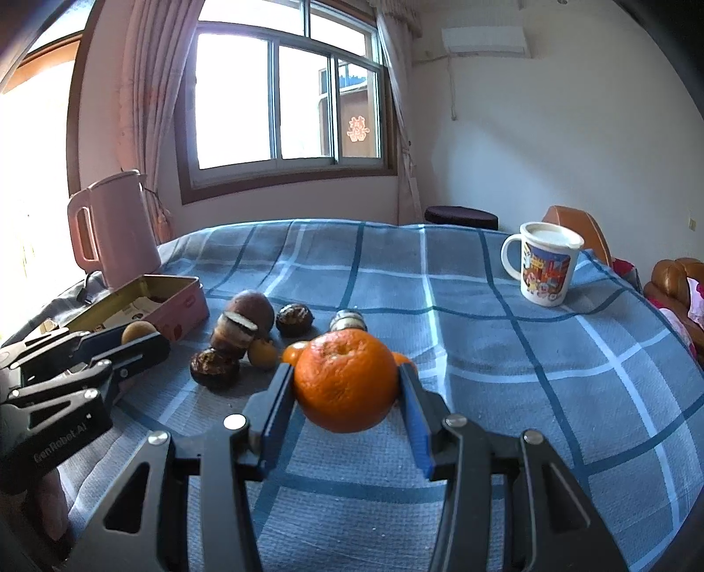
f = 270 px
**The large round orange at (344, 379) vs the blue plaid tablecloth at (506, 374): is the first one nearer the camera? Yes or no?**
Yes

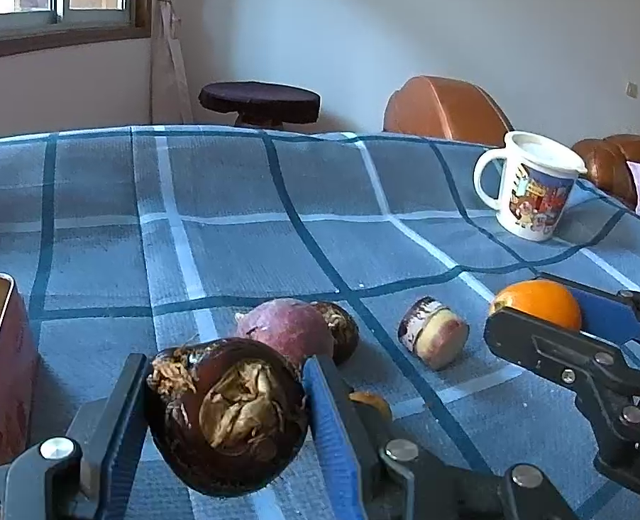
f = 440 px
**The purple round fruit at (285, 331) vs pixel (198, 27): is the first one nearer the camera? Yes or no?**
Yes

